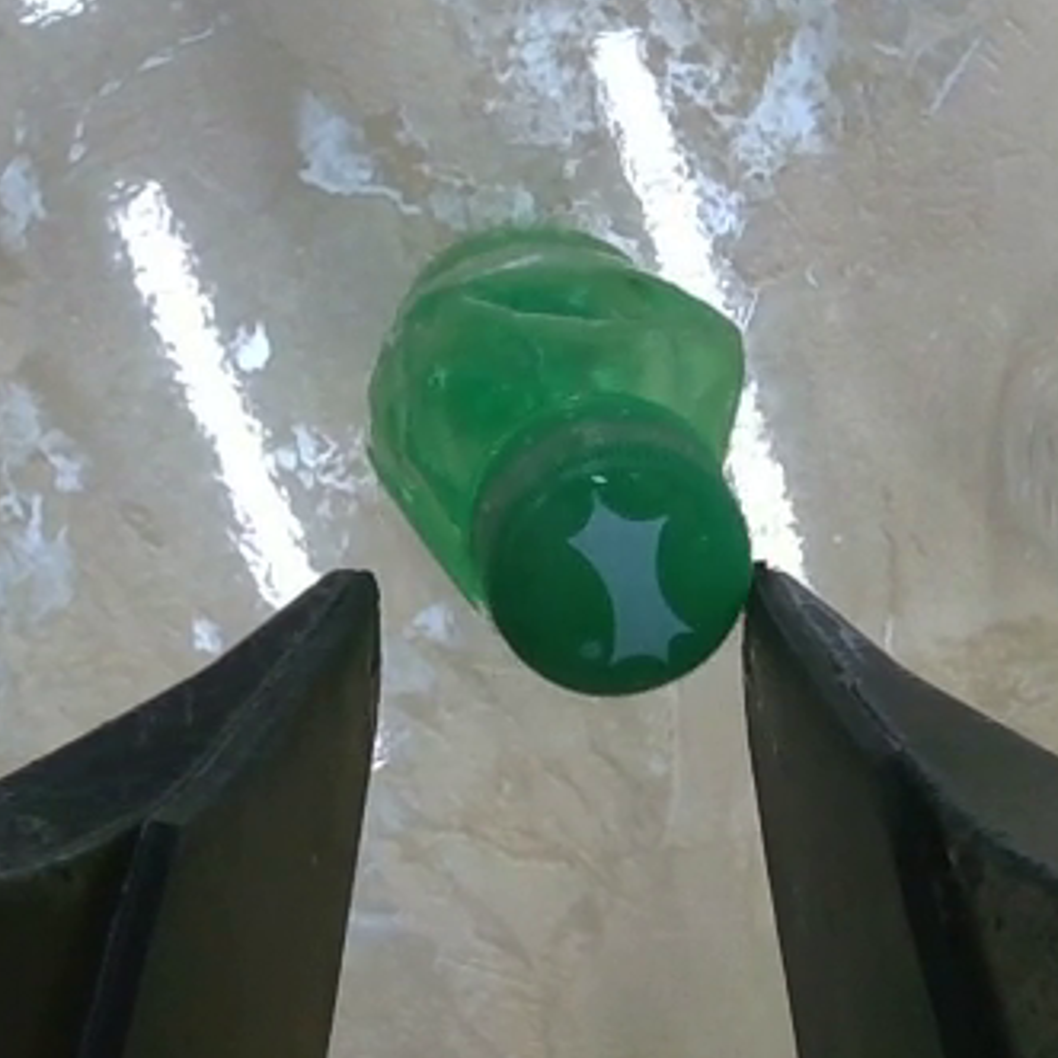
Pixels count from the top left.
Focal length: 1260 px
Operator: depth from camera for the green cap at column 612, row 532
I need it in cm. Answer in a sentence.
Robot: The camera sees the green cap at column 612, row 532 at a depth of 13.5 cm.
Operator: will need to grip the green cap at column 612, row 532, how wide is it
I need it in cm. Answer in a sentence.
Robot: Side to side, the width of the green cap at column 612, row 532 is about 2.9 cm.
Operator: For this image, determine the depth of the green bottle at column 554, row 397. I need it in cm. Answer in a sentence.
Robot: Measured from the camera, the green bottle at column 554, row 397 is 15.5 cm away.
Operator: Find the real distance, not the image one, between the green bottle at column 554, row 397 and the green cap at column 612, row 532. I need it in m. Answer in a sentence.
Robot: The vector from the green bottle at column 554, row 397 to the green cap at column 612, row 532 has a length of 0.026 m.
